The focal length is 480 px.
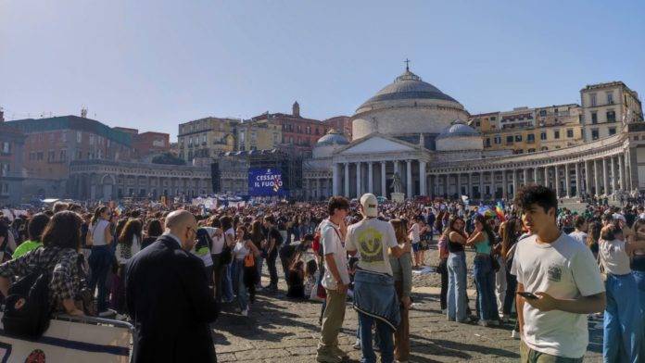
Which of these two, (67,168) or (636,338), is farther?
(67,168)

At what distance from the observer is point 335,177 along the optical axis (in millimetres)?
71000

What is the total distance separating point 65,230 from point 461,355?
4.83m

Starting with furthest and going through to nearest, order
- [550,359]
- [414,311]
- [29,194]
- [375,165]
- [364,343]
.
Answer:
[375,165]
[29,194]
[414,311]
[364,343]
[550,359]

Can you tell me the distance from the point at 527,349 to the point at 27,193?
68.7 meters

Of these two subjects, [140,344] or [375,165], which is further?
[375,165]

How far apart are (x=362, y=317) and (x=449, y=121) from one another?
78.3 metres

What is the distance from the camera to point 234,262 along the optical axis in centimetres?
930

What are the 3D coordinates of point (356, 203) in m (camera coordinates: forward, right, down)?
(38.66, 2.72, 1.75)

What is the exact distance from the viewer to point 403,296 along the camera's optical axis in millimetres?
5789

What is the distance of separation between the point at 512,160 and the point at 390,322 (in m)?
63.0

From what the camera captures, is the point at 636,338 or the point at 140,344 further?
the point at 636,338

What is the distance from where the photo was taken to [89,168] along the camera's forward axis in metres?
62.7

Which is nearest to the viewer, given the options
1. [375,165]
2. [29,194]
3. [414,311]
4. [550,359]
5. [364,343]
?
[550,359]

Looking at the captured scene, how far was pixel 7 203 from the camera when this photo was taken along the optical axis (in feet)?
156

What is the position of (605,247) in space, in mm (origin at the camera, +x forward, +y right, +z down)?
(5633, 3323, 778)

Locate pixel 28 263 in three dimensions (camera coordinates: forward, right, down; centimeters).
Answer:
(396, -243, 68)

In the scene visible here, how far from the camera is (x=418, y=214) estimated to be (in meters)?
20.2

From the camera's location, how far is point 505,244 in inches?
295

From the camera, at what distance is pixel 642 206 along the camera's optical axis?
78.7 feet

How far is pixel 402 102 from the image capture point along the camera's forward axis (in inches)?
3081

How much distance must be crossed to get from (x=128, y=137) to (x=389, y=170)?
141ft

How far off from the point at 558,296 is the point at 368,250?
2.38 metres
